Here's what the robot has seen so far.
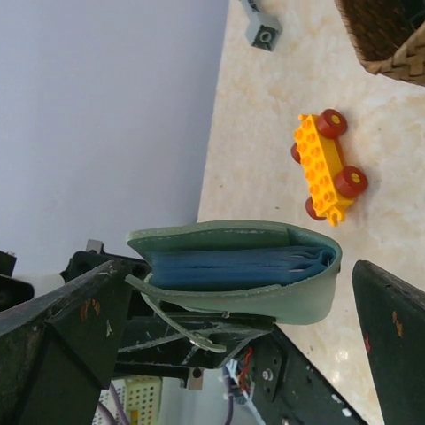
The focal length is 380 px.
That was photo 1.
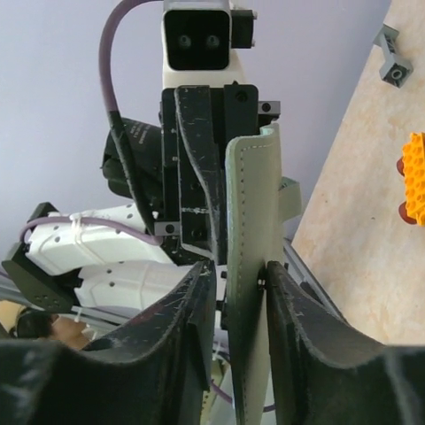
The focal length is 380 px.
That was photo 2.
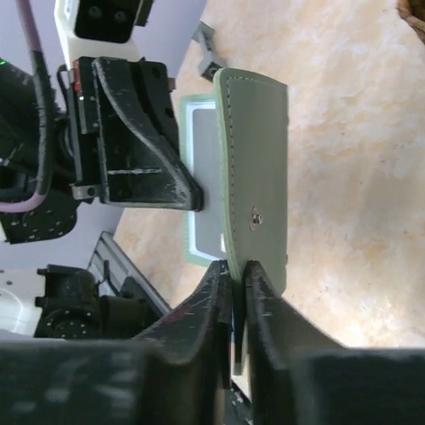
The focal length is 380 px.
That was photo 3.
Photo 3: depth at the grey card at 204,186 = 229 millimetres.
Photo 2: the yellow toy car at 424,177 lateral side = Right.
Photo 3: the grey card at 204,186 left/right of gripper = Left.
